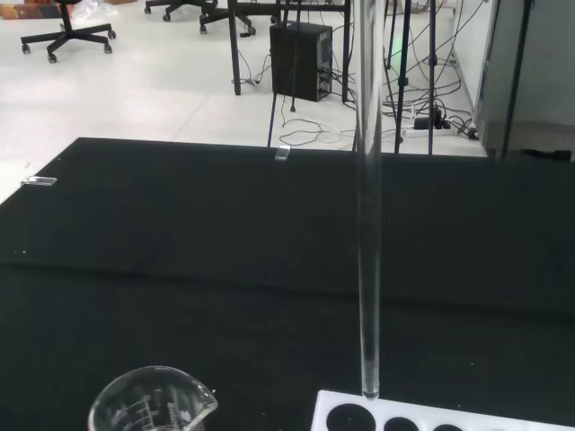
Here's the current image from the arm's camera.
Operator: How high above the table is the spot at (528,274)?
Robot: 0 mm
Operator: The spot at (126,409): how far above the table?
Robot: 71 mm
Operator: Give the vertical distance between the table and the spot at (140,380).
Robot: 88 mm
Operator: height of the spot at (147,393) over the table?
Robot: 75 mm
